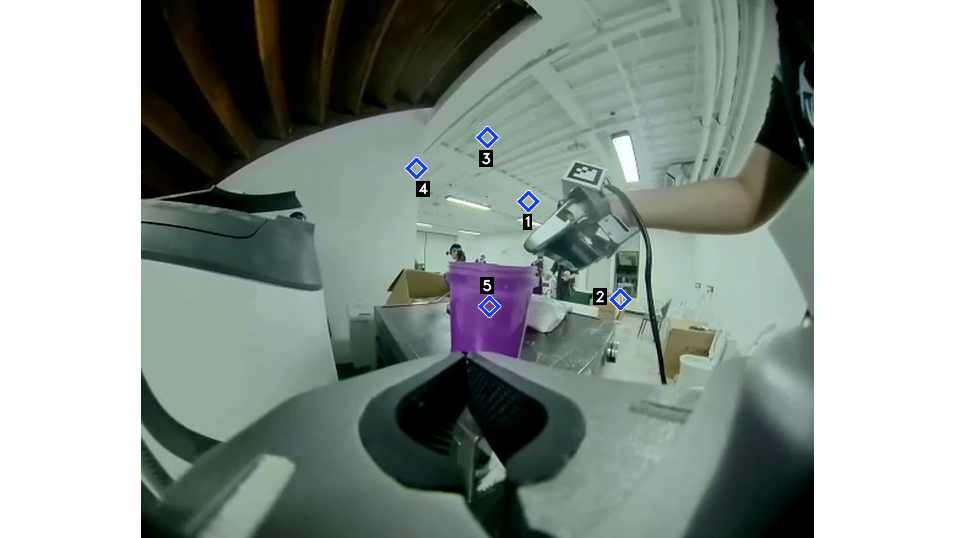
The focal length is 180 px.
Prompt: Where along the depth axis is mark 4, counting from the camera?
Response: It's about 1.51 metres away.

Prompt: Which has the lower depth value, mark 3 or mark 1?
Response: Closer: mark 3

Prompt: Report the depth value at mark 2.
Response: Depth: 4.35 metres.

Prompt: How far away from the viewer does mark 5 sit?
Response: The camera is 0.28 metres from mark 5.

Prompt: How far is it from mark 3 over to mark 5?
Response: About 2.51 metres.

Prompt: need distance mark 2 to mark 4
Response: approx 5.55 metres

